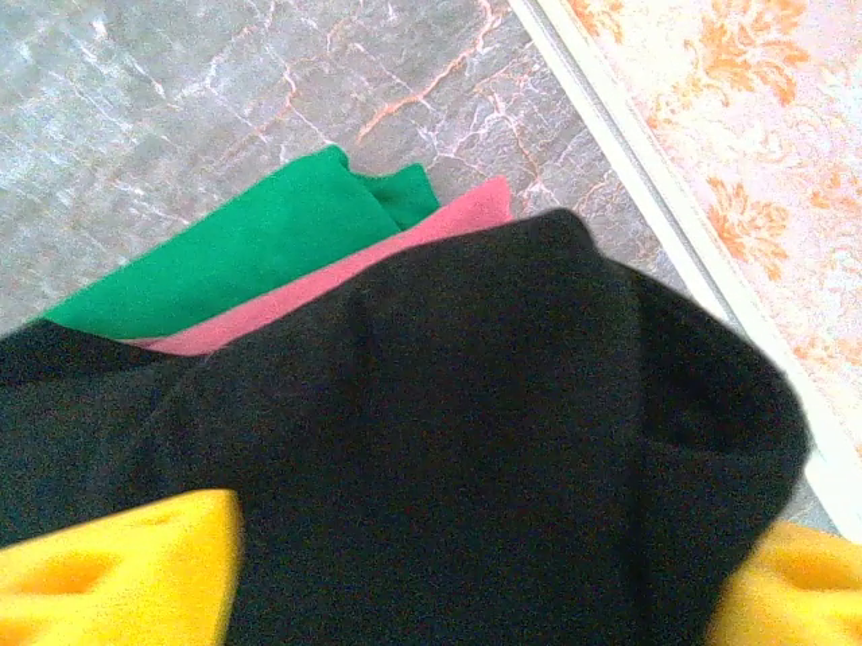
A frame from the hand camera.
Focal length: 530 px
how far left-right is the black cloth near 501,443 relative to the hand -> Right: 11 mm
